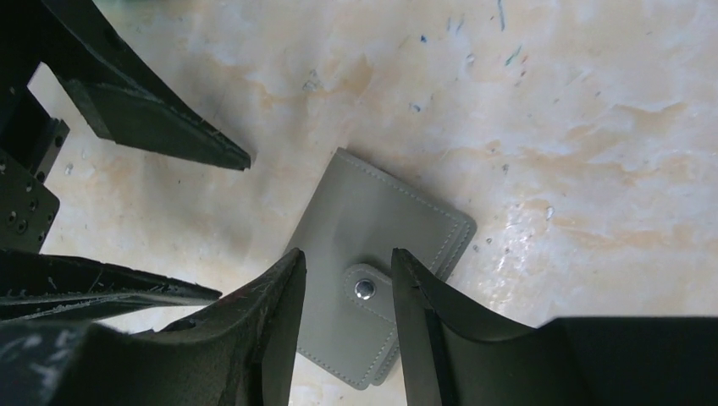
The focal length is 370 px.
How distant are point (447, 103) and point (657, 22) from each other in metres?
0.10

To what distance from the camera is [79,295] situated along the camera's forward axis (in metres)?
0.12

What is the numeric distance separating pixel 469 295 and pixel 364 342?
6.0cm

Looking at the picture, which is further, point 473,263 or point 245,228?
point 245,228

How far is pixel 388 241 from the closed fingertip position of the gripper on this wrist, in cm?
3.9

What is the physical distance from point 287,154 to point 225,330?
5.72 inches

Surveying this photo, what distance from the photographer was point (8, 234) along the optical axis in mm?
140

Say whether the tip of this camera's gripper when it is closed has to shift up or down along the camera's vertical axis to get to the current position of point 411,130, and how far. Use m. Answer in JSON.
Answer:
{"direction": "up", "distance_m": 0.059}

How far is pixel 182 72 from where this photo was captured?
0.699 ft

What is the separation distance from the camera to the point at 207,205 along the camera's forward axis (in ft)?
0.71

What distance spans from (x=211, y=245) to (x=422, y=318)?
16.8cm

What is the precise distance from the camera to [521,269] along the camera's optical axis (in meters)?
0.18

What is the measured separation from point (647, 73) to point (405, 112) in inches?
4.36

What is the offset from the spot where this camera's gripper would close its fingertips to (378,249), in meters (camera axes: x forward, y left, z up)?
(0.036, -0.013, -0.002)

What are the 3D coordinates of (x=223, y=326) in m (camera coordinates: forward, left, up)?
(0.072, 0.027, -0.024)

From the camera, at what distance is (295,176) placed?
204 millimetres

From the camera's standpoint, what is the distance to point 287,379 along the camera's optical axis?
10.9cm

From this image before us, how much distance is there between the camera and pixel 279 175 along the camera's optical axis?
0.675 ft

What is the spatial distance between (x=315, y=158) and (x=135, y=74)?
9.0cm

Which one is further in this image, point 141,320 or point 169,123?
point 141,320

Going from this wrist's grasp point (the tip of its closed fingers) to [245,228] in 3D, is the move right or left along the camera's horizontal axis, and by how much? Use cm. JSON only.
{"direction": "left", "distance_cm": 6.2}

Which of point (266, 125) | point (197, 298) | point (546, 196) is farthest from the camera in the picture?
point (266, 125)

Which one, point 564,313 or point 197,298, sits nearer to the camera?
point 197,298

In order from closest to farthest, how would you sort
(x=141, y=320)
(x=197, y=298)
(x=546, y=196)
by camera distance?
(x=197, y=298)
(x=546, y=196)
(x=141, y=320)

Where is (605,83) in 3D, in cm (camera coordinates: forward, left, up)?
(16.9, -11.5, 5.7)

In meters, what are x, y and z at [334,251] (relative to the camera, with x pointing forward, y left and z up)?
(0.189, 0.013, -0.024)

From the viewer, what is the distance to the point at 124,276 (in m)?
0.13
